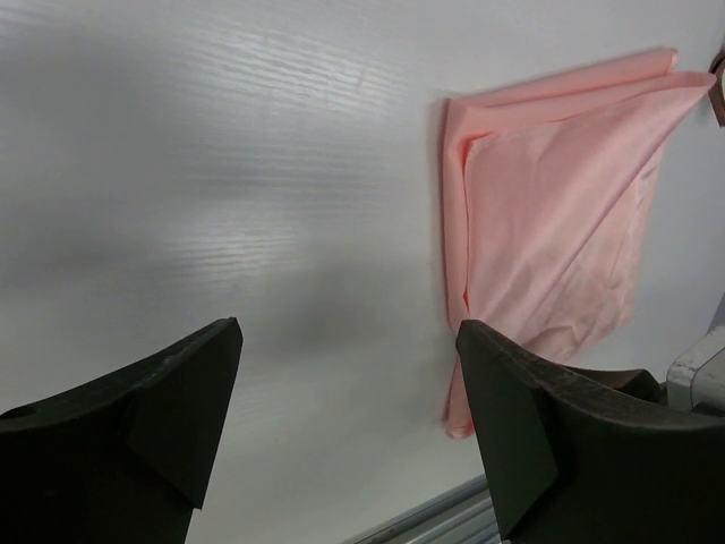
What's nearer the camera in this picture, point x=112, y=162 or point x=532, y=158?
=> That's point x=112, y=162.
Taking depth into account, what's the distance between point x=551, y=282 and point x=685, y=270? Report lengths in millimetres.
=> roughly 290 mm
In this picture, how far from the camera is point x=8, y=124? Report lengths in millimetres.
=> Roughly 137 mm from the viewpoint.
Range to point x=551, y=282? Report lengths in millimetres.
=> Around 354 mm.
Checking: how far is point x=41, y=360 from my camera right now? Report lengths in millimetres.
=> That's 166 mm.
